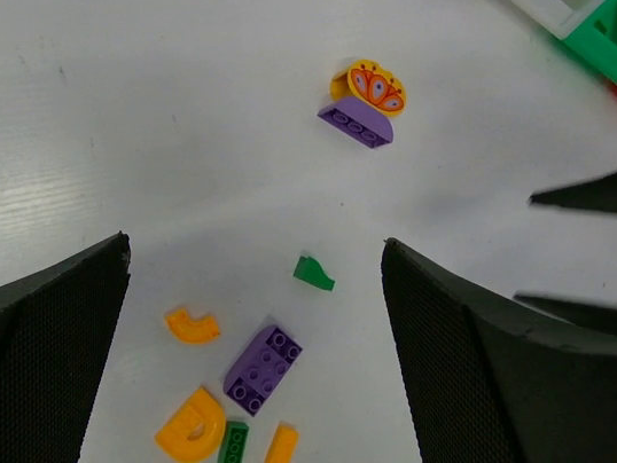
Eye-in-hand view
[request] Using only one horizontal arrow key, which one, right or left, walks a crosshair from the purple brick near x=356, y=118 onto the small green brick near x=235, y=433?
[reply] left
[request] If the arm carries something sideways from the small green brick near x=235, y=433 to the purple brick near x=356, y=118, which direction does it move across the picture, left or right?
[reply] right
